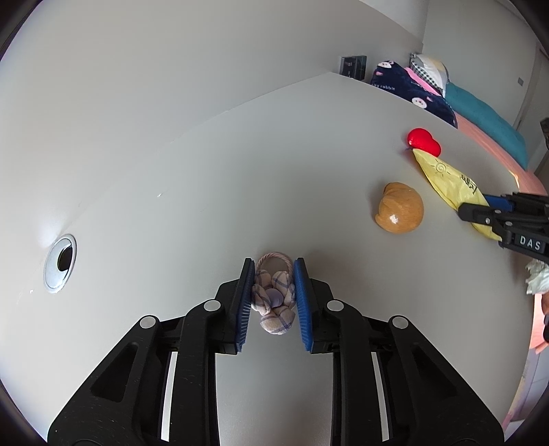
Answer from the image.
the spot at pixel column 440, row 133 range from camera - 253 millimetres
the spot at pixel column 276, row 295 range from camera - 107 millimetres
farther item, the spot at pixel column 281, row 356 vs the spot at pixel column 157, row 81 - The spot at pixel column 157, row 81
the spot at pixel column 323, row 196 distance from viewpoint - 164 millimetres
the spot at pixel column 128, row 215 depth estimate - 152 millimetres
